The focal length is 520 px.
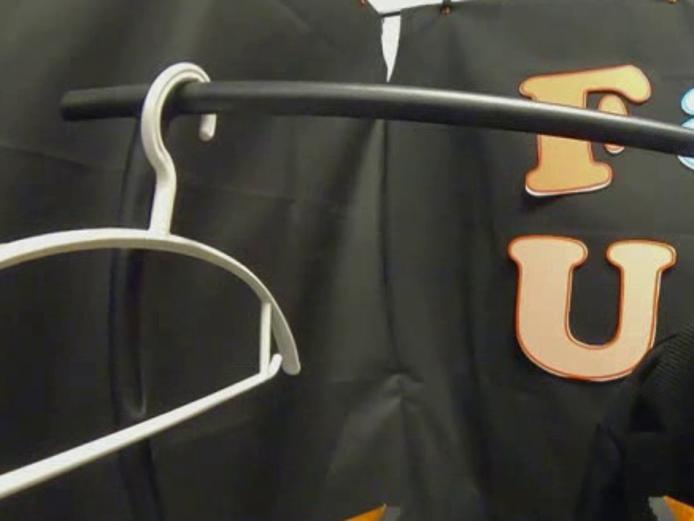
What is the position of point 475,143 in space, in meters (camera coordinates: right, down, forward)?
(0.295, -0.320, 1.161)

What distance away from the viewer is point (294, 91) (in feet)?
0.846

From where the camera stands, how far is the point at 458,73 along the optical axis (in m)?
1.219

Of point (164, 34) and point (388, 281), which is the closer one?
point (164, 34)

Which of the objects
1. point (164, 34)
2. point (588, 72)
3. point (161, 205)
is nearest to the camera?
point (161, 205)

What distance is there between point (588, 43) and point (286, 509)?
131.6 cm

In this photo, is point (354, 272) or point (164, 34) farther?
point (354, 272)

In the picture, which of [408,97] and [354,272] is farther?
[354,272]

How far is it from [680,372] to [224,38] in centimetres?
81.9

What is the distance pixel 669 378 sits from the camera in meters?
0.287

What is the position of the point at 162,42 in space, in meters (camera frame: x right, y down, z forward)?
(-0.295, -0.342, 0.639)

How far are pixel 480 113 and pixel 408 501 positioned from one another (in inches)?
43.52

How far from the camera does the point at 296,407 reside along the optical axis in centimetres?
89.1

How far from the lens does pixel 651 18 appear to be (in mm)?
946

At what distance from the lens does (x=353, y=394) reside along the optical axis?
106.0cm

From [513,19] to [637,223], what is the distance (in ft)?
2.361

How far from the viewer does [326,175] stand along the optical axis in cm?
103.5

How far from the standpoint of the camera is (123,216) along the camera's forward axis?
0.239 m

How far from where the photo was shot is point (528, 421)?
1021 millimetres

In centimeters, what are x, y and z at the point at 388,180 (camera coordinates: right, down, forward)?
(9.5, -22.1, 123.1)

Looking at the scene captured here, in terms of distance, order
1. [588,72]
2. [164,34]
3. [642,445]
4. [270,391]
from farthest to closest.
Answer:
1. [588,72]
2. [270,391]
3. [164,34]
4. [642,445]

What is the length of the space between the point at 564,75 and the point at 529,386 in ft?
2.733

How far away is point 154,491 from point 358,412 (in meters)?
0.869
